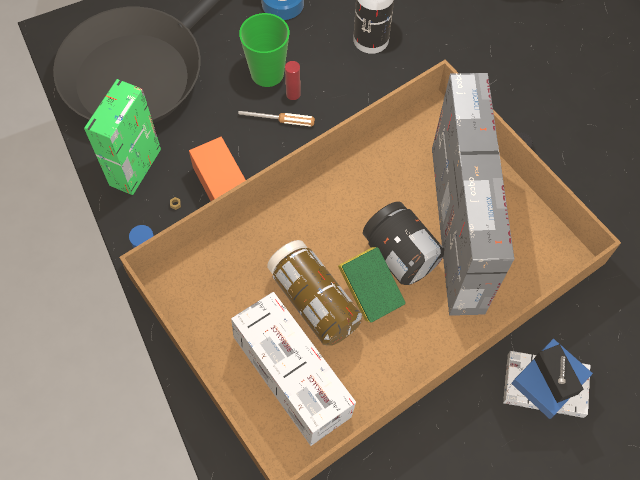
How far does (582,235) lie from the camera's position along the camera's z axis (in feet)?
4.23

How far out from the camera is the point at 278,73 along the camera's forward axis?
139.8cm

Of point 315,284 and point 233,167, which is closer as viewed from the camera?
point 315,284

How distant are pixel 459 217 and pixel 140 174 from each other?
1.675 ft

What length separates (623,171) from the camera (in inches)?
53.59

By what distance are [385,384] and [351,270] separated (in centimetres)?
16.9

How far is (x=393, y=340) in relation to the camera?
1.23 m

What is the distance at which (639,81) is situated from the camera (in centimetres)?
143.7

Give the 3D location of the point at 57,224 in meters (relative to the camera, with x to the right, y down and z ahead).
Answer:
(-0.631, -0.037, 2.037)

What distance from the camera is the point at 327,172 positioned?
1352 millimetres

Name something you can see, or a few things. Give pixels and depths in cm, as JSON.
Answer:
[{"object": "box", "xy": [123, 136], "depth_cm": 122.2}, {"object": "screwdriver", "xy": [285, 118], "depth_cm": 138.0}]

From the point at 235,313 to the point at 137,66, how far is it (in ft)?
1.58

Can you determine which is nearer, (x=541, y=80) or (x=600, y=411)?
(x=600, y=411)

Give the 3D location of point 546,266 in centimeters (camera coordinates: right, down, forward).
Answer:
(34.3, 4.0, 128.5)

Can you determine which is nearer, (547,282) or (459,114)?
(459,114)

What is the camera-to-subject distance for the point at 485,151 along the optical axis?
113.6 cm

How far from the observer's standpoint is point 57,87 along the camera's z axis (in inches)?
53.83

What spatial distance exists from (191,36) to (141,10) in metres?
0.11
